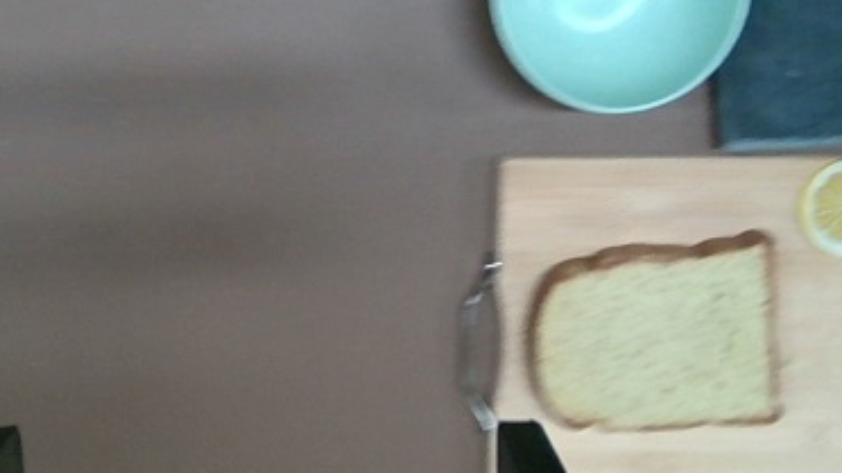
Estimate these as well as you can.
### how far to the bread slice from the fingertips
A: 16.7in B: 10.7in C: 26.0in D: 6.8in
A

